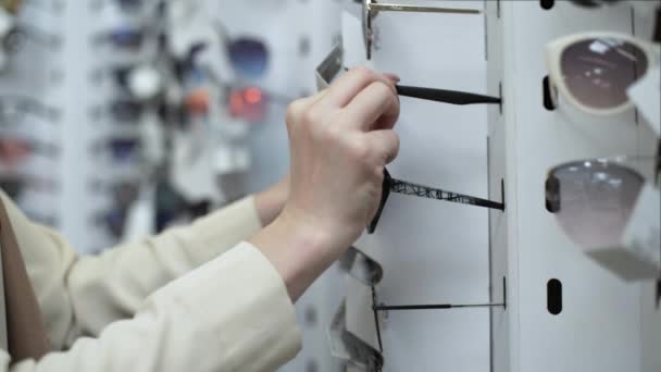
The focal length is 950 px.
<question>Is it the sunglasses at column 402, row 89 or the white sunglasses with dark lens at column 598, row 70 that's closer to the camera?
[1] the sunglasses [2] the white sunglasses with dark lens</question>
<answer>2</answer>
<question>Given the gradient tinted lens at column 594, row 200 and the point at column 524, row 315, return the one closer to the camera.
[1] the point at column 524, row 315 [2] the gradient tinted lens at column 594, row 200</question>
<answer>2</answer>
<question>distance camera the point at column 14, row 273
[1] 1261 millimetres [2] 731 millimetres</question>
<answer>2</answer>
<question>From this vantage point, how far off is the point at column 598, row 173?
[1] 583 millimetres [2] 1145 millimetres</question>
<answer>1</answer>
